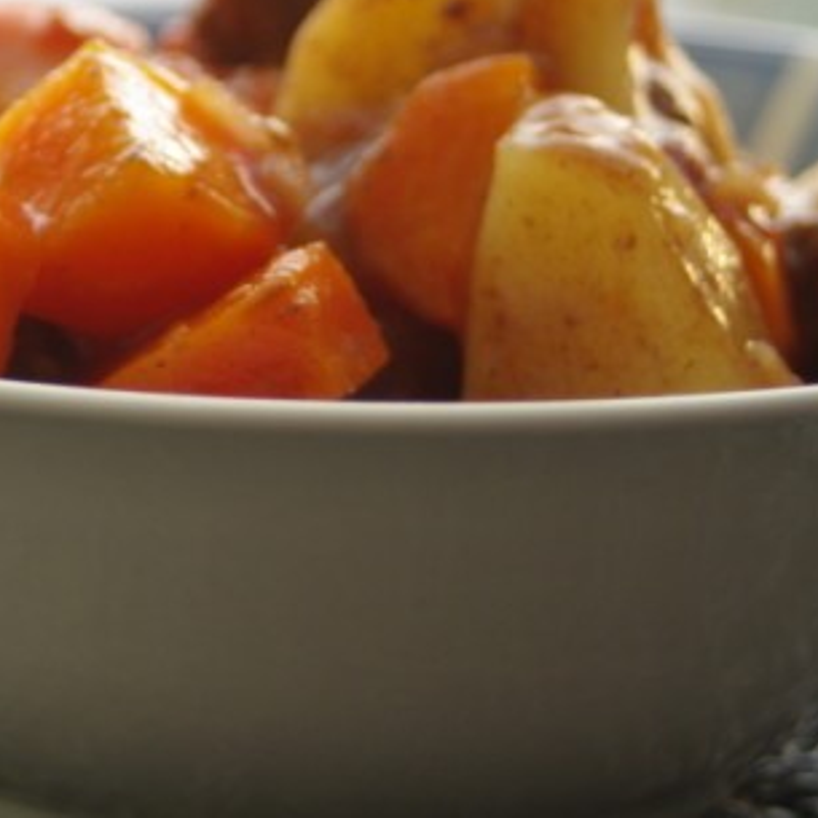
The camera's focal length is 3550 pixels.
point-to-point distance the yellow potato piece at pixel column 473, row 1–pixel column 427, row 124: 28 mm
depth at the carrot slice at pixel column 124, row 197: 319 mm
distance from camera to pixel column 419, row 518: 285 mm
closest to lens, the yellow potato piece at pixel column 473, row 1 or pixel column 636, row 588: pixel column 636, row 588
nearest to cam (pixel column 231, row 494|pixel column 427, row 124): pixel column 231, row 494
estimated 3D distance, the carrot slice at pixel column 124, row 197 to pixel column 419, row 518: 48 mm
